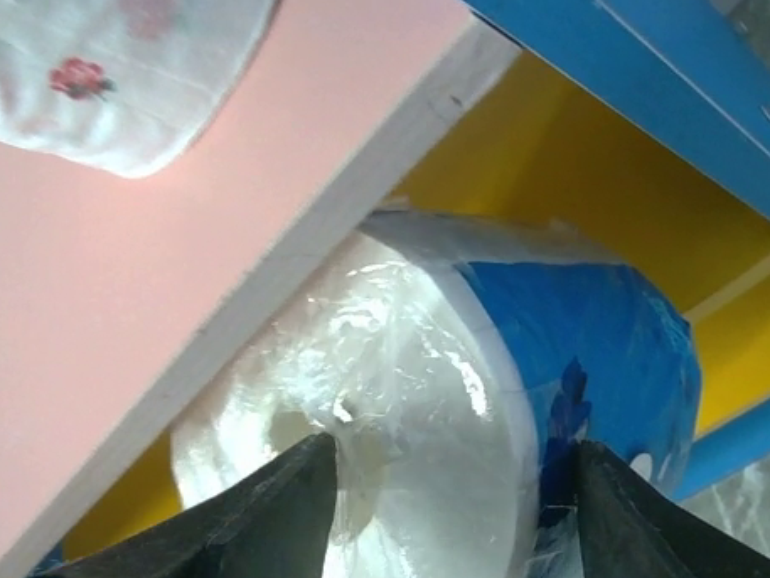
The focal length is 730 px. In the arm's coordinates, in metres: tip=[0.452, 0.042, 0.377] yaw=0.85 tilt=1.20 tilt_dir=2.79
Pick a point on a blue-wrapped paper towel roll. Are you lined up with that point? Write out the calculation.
Blue-wrapped paper towel roll: pixel (474, 346)
Going straight down, the gripper lands at: (451, 452)
Gap right in the image ~ 0.022 m
Gap up in the image ~ 0.016 m
Image right, in the arm's axes = (cos(yaw), sin(yaw)) = (cos(0.85), sin(0.85)) = (0.660, 0.751)
Image up, in the arm's axes = (-sin(yaw), cos(yaw)) = (-0.751, 0.660)
Move = gap right * image right + gap up * image up = 0.022 * (0.660, 0.751) + 0.016 * (-0.751, 0.660) = (0.003, 0.027) m
New position = tip + move = (0.452, 0.042) + (0.003, 0.027) = (0.455, 0.069) m
Distance to move = sqrt(0.003**2 + 0.027**2) = 0.027 m
Lined up (within 0.02 m)? 0.027 >= 0.02, so no
